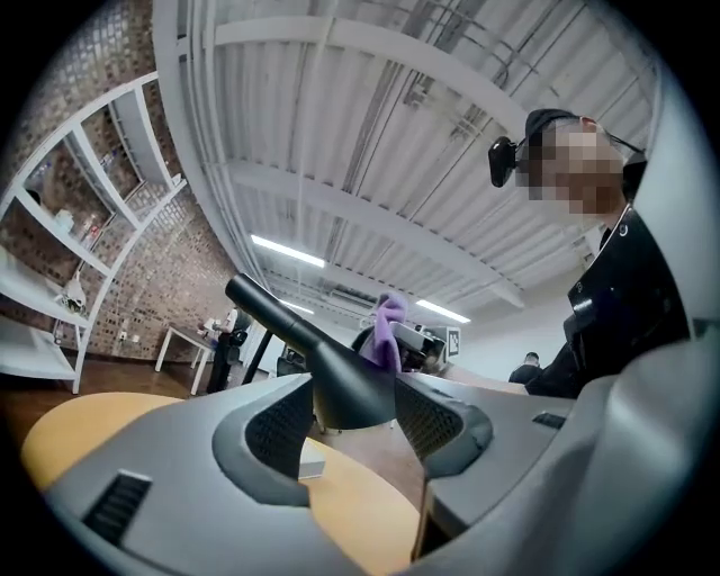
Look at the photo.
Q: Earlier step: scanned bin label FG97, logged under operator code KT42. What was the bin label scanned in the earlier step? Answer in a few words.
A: Bin label FG97
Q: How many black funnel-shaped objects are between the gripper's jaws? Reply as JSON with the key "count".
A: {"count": 1}
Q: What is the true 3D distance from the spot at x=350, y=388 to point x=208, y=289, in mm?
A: 3691 mm
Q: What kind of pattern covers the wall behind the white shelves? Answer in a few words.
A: A brick-like pattern
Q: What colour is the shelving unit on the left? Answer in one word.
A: White
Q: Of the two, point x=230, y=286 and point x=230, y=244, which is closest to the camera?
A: point x=230, y=286
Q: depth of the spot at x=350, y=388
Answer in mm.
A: 174 mm
